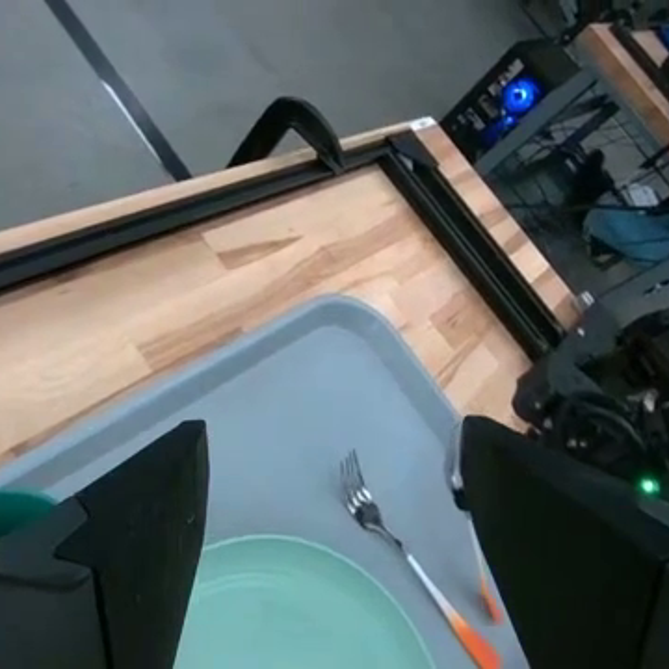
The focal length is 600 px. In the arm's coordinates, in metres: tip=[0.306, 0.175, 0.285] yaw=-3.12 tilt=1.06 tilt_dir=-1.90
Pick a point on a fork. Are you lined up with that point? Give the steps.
Fork: at (357, 498)
Where the gripper would land if lowered straight down: (11, 650)
Error right in the image ≈ 0.231 m
Error up in the image ≈ 0.123 m
Image right, in the arm's axes = (cos(yaw), sin(yaw)) = (cos(-3.12), sin(-3.12)) = (-1.000, -0.022)
Image up, in the arm's axes = (-sin(yaw), cos(yaw)) = (0.022, -1.000)
Move = error right × image right + error up × image up = 0.231 × (-1.000, -0.022) + 0.123 × (0.022, -1.000) = (-0.228, -0.128) m
Target = tip + move = (0.306, 0.175) + (-0.228, -0.128) = (0.078, 0.047) m
Distance to move = √((-0.228)² + (-0.128)²) = 0.261 m
Lined up (within 0.02 m)? 0.261 ≥ 0.02, so no
